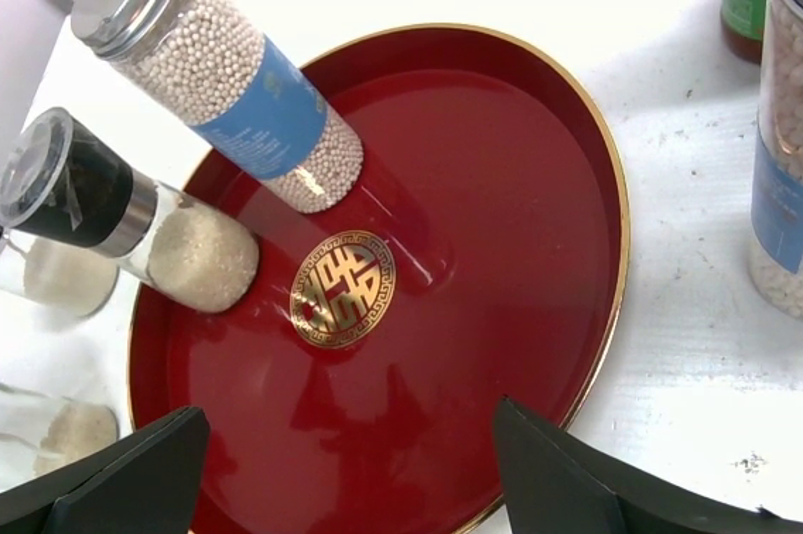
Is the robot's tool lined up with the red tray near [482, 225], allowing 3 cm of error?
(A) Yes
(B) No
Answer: B
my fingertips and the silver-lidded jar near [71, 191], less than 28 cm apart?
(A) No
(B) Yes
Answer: B
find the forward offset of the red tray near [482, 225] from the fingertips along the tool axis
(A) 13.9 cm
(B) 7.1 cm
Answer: A
